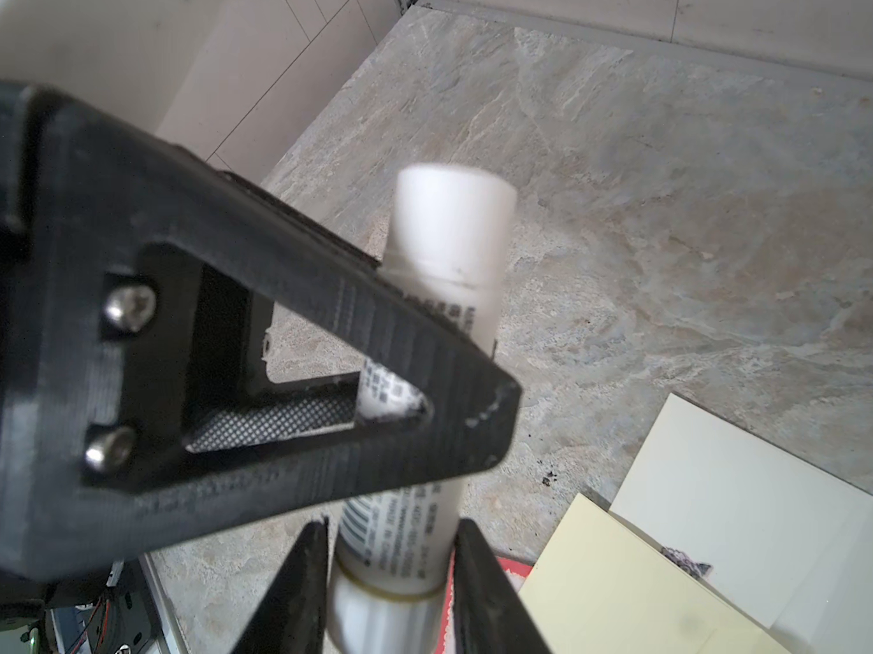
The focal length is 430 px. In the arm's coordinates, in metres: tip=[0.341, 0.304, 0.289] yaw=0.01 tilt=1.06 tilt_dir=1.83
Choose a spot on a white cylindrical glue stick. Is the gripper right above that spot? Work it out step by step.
White cylindrical glue stick: pixel (446, 247)
Where the gripper would land: (376, 547)
Offset right in the image ~ 0.030 m
Offset up in the image ~ 0.043 m
Image right, in the arm's axes = (cos(yaw), sin(yaw)) = (cos(0.01), sin(0.01)) = (1.000, 0.010)
Image up, in the arm's axes = (-sin(yaw), cos(yaw)) = (-0.010, 1.000)
Move = offset right * image right + offset up * image up = 0.030 * (1.000, 0.010) + 0.043 * (-0.010, 1.000) = (0.030, 0.043) m
New position = tip + move = (0.341, 0.304) + (0.030, 0.043) = (0.371, 0.347) m
Length of the move = sqrt(0.030**2 + 0.043**2) = 0.052 m
Lined up (within 0.02 m)? 0.052 >= 0.02, so no
